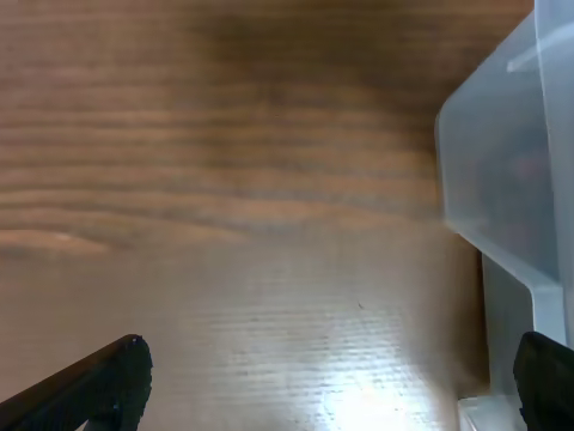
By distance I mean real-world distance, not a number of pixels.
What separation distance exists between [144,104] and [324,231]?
11.3 cm

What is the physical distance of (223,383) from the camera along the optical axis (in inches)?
8.63

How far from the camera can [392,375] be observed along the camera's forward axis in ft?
0.70

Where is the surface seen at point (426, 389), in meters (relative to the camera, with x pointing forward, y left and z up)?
(0.212, -0.079, -0.099)

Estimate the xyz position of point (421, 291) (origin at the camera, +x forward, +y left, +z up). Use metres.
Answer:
(0.207, -0.074, -0.042)

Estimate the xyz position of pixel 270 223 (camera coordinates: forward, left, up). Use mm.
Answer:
(208, 8, -4)

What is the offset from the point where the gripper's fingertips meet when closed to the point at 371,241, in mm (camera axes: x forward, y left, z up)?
(111, -37, 20)

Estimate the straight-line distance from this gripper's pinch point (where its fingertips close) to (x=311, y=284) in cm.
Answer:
11.6

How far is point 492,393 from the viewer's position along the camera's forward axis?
21.0cm

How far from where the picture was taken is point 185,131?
20.6 cm

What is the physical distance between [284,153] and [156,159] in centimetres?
6.6

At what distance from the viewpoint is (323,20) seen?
196mm

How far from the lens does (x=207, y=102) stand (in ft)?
0.67

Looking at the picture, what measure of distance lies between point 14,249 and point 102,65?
10.7 centimetres

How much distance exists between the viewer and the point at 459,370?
0.690 ft

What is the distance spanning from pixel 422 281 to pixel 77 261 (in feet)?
0.61

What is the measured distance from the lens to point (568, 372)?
2.71 inches

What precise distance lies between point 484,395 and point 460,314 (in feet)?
0.17

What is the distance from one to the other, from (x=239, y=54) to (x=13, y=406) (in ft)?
0.58

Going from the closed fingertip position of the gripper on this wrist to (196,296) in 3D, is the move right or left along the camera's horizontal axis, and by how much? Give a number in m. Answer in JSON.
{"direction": "left", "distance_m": 0.057}

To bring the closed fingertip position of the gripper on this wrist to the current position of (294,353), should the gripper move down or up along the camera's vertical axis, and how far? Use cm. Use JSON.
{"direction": "down", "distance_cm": 4.2}

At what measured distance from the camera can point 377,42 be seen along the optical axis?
0.20 meters

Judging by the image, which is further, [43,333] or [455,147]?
[43,333]

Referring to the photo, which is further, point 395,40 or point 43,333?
point 43,333
